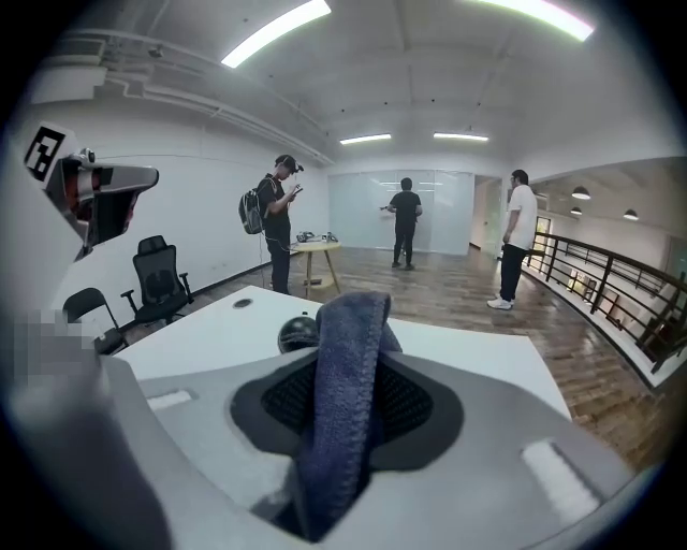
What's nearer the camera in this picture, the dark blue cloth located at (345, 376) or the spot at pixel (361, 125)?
dark blue cloth located at (345, 376)
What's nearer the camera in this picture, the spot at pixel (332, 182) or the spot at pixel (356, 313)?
spot at pixel (356, 313)
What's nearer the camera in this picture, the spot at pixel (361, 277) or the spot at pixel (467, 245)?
spot at pixel (361, 277)
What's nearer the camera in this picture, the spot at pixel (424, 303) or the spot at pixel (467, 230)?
spot at pixel (424, 303)
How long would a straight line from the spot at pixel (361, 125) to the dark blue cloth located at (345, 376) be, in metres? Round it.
4.6
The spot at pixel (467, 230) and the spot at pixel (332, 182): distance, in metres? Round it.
3.8
